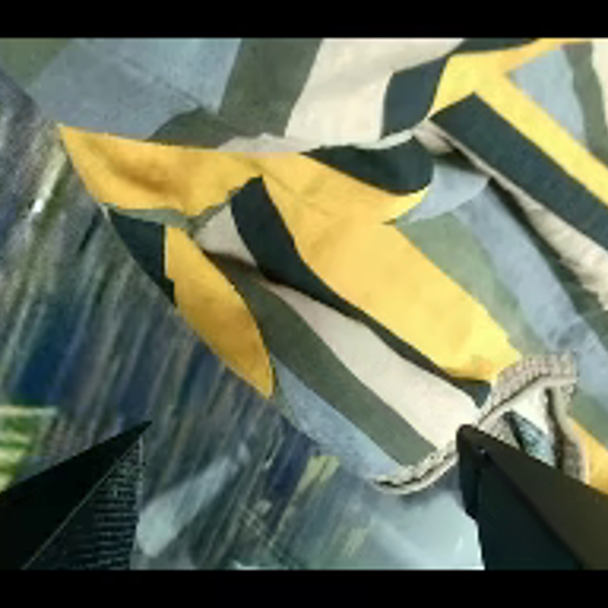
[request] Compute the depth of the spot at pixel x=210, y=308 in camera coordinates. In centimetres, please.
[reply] The camera is 20.2 cm from the spot at pixel x=210, y=308.
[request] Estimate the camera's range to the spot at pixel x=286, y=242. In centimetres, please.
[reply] Depth: 21.8 cm.
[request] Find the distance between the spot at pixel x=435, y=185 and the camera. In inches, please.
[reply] Around 8.2 in.
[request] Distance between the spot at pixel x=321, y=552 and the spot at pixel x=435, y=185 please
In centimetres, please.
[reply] I get 15.3 cm.
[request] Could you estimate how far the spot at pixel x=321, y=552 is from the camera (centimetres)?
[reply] Depth: 28.7 cm.
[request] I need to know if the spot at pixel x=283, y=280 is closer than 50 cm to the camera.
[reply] yes
